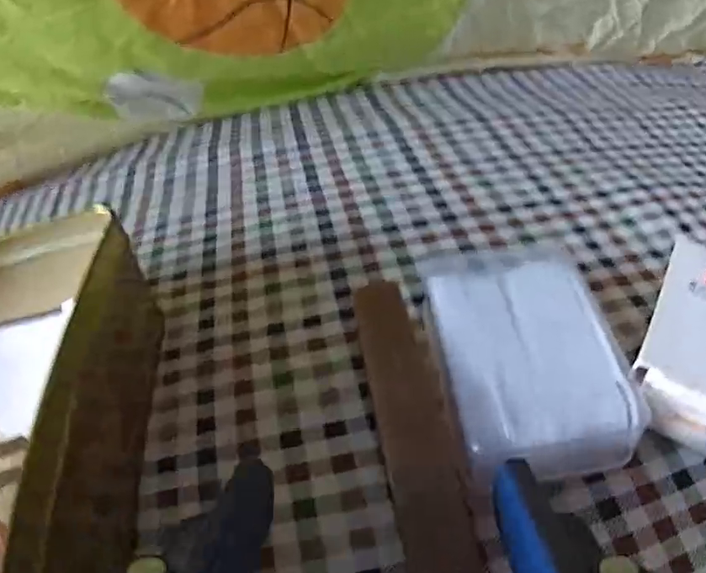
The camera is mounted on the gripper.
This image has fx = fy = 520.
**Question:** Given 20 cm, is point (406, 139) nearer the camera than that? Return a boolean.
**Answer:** false

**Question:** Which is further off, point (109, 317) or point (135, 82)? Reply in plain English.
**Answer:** Looking at point (109, 317) and point (135, 82), the one further back is point (135, 82).

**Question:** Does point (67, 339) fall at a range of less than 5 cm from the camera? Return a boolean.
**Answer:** false

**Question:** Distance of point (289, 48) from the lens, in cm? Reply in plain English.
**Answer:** From the lens, point (289, 48) is about 30.5 cm away.

